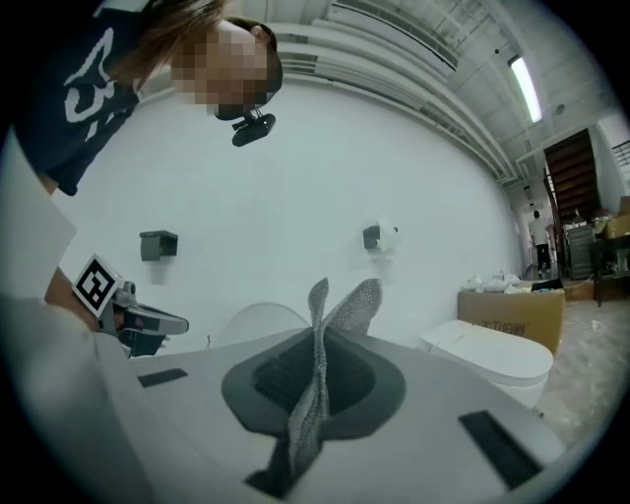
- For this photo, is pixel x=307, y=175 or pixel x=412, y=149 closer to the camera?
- Pixel x=307, y=175
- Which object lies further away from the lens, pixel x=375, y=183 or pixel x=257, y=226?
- Pixel x=375, y=183
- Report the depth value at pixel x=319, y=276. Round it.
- Approximately 74 cm
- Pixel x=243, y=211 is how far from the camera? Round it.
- Approximately 70 cm
